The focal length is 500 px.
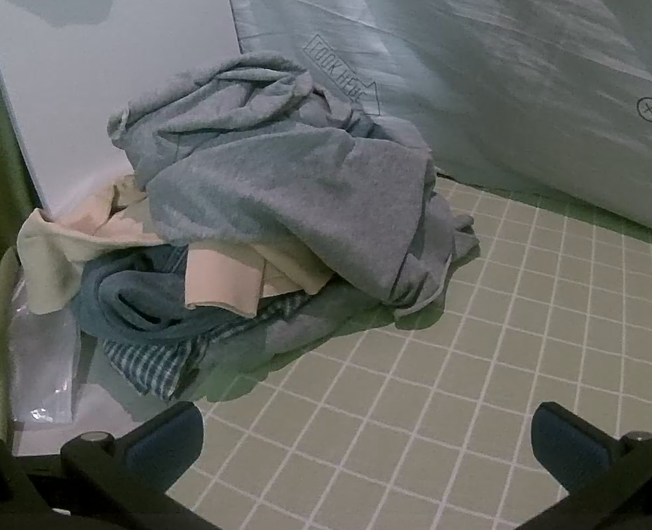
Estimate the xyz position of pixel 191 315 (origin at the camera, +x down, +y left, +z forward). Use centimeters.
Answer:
(3.8, 10.4, 36.9)

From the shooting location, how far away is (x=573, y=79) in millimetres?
449

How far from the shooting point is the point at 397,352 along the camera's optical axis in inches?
16.12

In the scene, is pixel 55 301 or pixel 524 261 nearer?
pixel 55 301

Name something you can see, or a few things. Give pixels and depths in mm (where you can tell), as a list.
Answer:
- grey-blue garment (288, 164): 397 mm
- pale quilt (568, 3): 402 mm
- blue checked cloth (147, 361): 370 mm
- green gridded mat (468, 377): 378 mm
- clear plastic bag (41, 357)

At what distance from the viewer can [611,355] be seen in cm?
37.7

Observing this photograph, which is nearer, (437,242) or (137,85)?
(437,242)

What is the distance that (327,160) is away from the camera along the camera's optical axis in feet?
1.376

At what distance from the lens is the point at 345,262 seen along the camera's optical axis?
1.320 feet

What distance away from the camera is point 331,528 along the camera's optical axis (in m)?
0.289

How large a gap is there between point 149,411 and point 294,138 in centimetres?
25.4

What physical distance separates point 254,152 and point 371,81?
31.1 centimetres

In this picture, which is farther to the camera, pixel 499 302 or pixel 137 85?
pixel 137 85

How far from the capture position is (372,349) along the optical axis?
0.414 meters

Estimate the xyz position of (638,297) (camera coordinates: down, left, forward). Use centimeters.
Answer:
(3.1, -31.7, 43.2)

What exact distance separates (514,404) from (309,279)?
195 mm

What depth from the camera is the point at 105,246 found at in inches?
14.27

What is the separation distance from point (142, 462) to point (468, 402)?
0.991ft
